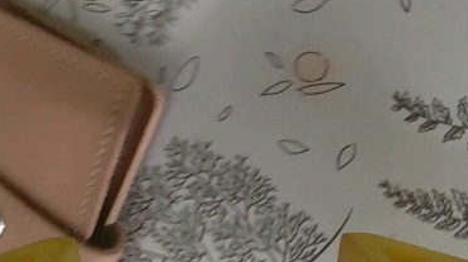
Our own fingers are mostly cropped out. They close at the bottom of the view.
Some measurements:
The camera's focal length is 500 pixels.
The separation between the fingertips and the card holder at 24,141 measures 2.3 in.
